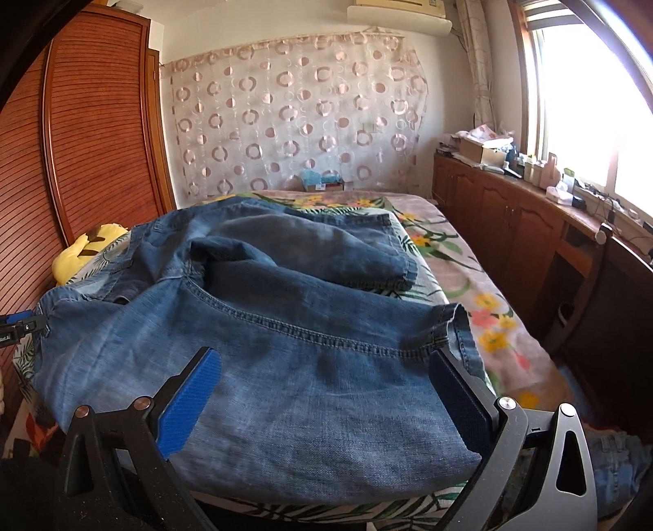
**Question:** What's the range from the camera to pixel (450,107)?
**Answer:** Around 1.56 m.

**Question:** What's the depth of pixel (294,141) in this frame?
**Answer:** Its depth is about 1.86 m.

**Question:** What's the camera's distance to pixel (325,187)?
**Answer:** 1.93 m or so.

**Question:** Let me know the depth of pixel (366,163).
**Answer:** It's roughly 1.92 m from the lens.

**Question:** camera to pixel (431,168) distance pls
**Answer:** Close to 1.87 m.

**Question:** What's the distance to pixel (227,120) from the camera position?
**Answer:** That's 1.73 m.

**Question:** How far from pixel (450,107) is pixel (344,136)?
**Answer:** The distance is about 0.96 m.

